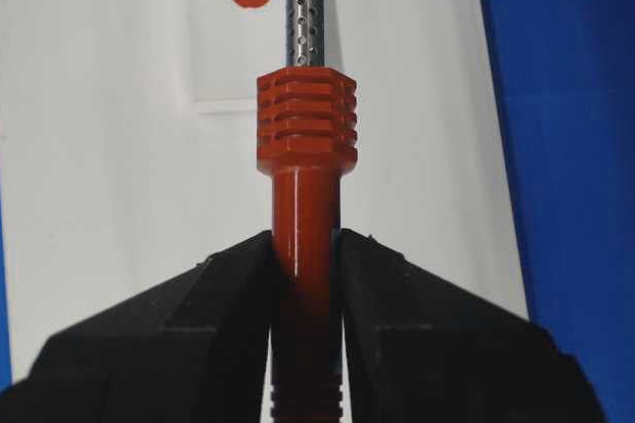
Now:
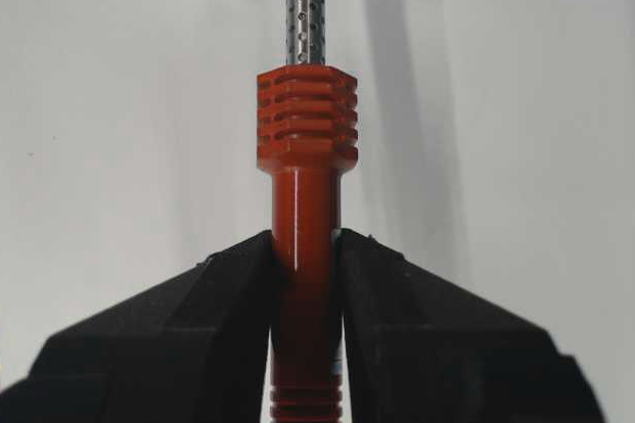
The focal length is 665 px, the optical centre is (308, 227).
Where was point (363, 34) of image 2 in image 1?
hidden
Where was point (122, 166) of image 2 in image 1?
[124, 244]
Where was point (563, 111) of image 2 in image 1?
[451, 200]
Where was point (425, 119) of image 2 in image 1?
[350, 206]
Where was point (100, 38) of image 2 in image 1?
[111, 152]
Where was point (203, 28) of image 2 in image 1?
[187, 144]
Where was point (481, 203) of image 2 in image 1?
hidden
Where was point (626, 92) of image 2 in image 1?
[496, 186]
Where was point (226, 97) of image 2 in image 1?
[203, 193]
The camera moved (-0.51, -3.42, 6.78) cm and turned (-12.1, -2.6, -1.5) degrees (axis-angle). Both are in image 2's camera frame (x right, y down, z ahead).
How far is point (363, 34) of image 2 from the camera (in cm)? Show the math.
Match in image 1: hidden, so can't triangulate
Estimated depth ≈ 21.0 cm
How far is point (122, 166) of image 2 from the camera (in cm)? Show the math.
Match in image 1: (124, 244)
Lens distortion: small
With the camera's turn undone = (124, 244) rotated by (12.1, 2.6, 1.5) degrees = (155, 98)
Disparity in y = 98 - 166 = -68 px
Pixels from centre = 98 - 227 = -129 px
Depth = (focal length × move down - pixels from centre × move ahead) / disparity = (665 × (-3.42) - (-129) × 6.78) / (-68) = (-2274.3 - (-874.62)) / (-68) = -1399.68 / (-68) = 20.6 cm
